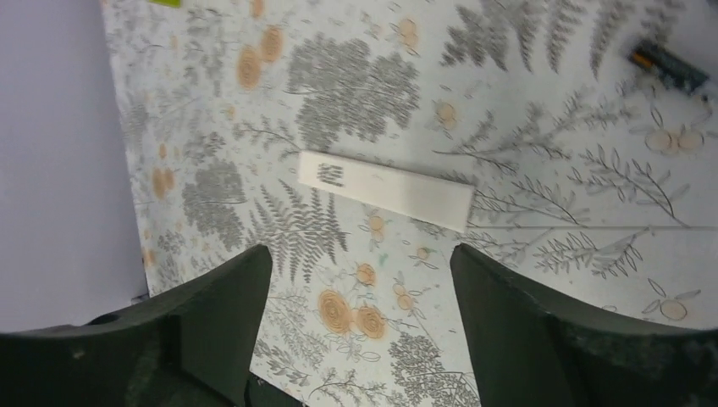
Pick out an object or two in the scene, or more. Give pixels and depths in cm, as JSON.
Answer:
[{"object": "thin flat white strip", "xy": [384, 188], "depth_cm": 26.1}]

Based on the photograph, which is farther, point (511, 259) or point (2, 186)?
point (2, 186)

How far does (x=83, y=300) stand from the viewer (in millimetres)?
650

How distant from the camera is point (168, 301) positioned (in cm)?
8.8

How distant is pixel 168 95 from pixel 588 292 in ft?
1.610

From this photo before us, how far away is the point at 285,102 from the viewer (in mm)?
316

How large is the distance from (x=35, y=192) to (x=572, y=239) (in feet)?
2.496

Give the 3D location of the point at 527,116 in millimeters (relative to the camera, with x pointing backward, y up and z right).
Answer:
(-192, 48, 87)

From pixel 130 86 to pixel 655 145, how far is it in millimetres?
626

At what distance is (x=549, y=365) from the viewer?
7.3 centimetres

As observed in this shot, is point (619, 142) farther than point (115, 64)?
No

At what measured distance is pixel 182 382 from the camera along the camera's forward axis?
79mm

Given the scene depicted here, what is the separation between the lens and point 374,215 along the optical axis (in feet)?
0.891

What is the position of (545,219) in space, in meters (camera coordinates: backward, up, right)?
(-0.195, -0.006, 0.098)

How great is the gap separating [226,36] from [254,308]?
32.0 cm

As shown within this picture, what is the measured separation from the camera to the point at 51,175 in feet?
1.990

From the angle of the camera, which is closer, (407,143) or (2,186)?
(407,143)

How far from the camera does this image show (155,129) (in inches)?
19.80
